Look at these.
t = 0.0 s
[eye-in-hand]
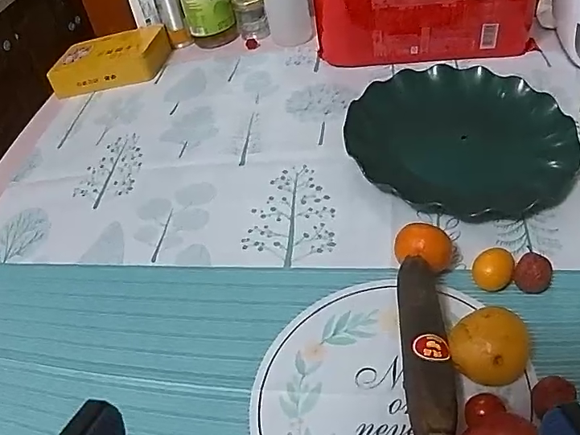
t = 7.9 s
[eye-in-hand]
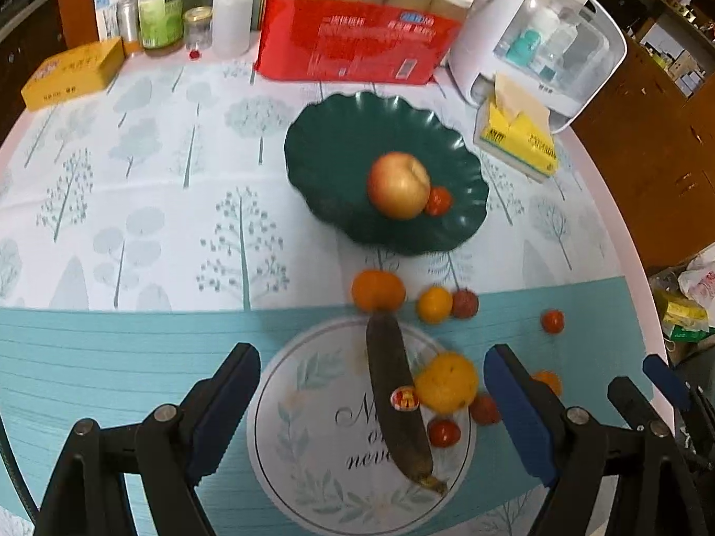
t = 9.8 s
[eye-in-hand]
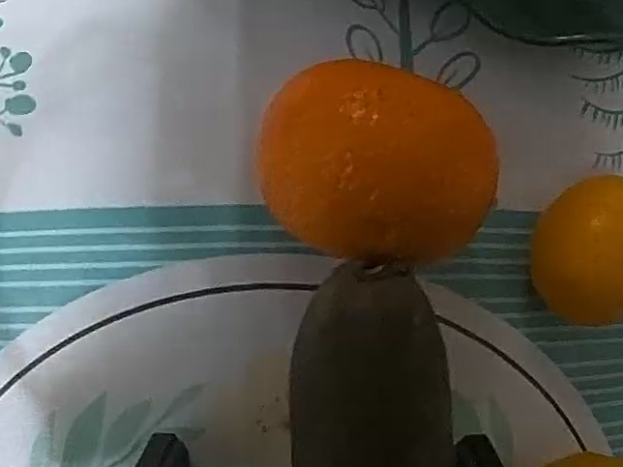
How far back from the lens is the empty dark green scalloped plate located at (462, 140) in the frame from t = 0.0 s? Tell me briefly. About 19in from the camera.
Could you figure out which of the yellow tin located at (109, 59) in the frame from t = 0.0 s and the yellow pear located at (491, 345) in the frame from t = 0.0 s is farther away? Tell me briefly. The yellow tin, I'd say.
